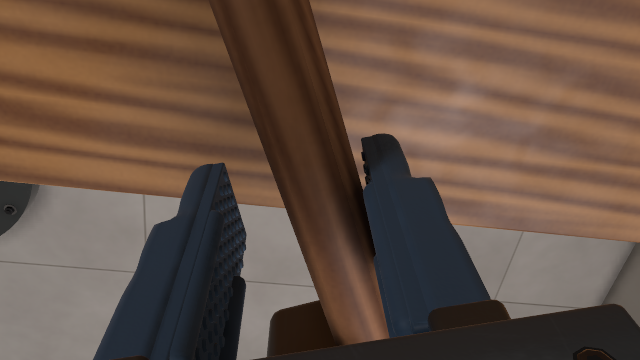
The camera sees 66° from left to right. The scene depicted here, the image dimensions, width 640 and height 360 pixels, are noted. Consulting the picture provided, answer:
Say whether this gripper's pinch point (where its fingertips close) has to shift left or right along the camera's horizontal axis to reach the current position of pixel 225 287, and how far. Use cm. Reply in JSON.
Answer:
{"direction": "left", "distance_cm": 1.8}

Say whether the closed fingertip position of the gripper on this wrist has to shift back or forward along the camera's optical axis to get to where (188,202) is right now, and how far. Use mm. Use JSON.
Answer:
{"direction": "back", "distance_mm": 25}

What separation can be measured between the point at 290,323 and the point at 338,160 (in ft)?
0.239

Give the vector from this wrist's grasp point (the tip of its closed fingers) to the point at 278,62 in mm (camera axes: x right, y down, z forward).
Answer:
(-3, -28, -47)

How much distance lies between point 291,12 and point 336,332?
0.092 meters

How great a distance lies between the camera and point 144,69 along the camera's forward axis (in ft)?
0.711

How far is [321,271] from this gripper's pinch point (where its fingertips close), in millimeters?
31

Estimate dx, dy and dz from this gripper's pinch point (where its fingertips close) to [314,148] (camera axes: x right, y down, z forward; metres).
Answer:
(0.005, -0.010, -0.038)

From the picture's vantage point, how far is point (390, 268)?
94 mm

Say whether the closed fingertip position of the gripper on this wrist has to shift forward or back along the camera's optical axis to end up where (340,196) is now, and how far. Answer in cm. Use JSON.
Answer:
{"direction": "back", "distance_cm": 3.1}

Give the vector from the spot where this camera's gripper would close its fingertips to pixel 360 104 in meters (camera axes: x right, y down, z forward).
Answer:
(0.025, -0.038, 0.076)

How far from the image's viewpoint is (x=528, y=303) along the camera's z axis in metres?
1.311

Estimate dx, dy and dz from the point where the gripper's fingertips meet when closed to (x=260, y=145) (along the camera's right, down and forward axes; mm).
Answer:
(-23, -19, 84)

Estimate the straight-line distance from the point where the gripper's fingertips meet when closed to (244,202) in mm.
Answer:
105

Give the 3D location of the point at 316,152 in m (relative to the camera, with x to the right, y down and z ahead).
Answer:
(-0.001, -0.007, 0.116)

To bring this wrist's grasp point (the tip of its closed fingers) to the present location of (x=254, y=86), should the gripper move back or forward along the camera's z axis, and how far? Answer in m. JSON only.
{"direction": "back", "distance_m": 0.043}

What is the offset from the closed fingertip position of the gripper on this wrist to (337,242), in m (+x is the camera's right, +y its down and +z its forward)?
(0.011, 0.014, -0.027)

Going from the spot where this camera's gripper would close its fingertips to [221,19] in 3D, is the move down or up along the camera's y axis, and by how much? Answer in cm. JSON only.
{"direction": "up", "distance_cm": 3.8}

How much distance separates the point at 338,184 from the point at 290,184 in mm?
12

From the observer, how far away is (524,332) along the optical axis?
0.206 feet
